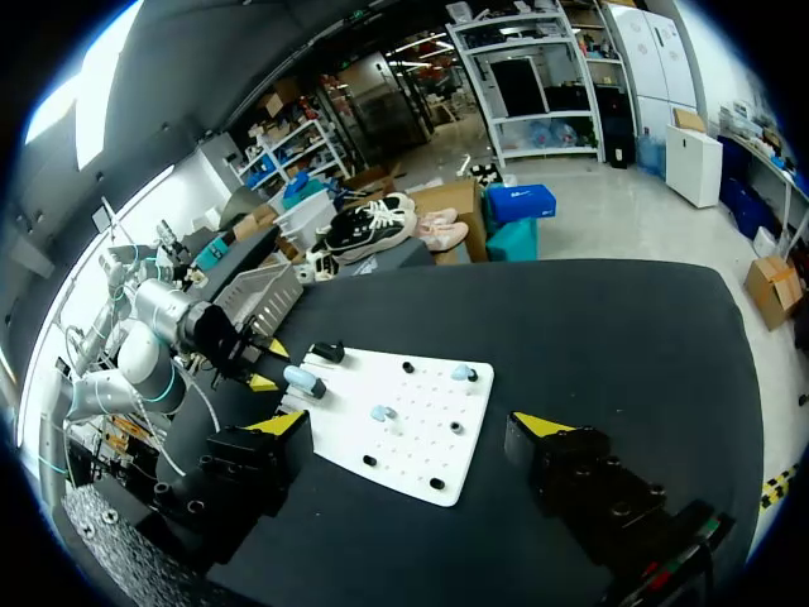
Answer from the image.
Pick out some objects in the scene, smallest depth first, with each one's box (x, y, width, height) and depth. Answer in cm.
- white pegboard: [282, 348, 212, 159], 27.6 cm
- white plastic basket: [214, 263, 89, 75], 51.5 cm
- black sneaker: [325, 201, 92, 63], 77.4 cm
- black sneaker: [331, 192, 84, 34], 83.7 cm
- pink sneaker: [417, 223, 52, 29], 88.6 cm
- pink sneaker: [418, 207, 40, 21], 97.7 cm
- cardboard box: [411, 178, 77, 85], 111.8 cm
- blue box: [488, 185, 68, 38], 113.8 cm
- cardboard box: [233, 204, 45, 38], 201.5 cm

